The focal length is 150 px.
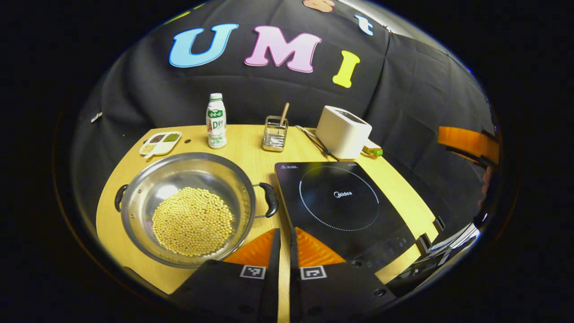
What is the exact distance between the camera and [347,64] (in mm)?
596

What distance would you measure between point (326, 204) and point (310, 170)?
11.0 cm

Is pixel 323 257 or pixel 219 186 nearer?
pixel 323 257

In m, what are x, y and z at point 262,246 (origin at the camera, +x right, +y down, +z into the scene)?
(-0.021, 0.078, 0.100)

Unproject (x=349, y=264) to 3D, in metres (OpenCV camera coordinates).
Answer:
(0.039, 0.071, 0.061)

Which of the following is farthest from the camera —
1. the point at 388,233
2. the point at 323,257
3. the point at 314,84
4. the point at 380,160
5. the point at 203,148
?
the point at 314,84

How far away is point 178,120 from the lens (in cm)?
54.3

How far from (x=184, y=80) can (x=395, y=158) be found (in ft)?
4.67

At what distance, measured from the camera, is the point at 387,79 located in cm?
56.3

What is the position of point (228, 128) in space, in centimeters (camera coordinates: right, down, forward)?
(-25.4, -17.5, 57.6)

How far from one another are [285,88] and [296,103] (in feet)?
0.37

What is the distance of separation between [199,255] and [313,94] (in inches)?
34.11

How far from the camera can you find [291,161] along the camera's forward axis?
45.2 cm

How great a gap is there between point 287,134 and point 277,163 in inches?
11.47

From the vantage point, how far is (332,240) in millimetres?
199

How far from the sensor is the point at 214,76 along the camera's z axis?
1.616ft

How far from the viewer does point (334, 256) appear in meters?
0.08

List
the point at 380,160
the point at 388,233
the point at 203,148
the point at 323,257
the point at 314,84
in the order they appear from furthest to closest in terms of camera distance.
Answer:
the point at 314,84
the point at 380,160
the point at 203,148
the point at 388,233
the point at 323,257

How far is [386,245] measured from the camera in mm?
180

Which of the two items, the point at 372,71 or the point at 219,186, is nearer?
the point at 219,186

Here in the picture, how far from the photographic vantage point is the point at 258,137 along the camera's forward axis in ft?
1.81

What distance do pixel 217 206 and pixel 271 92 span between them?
2.093 feet

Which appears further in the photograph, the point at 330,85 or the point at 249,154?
the point at 330,85
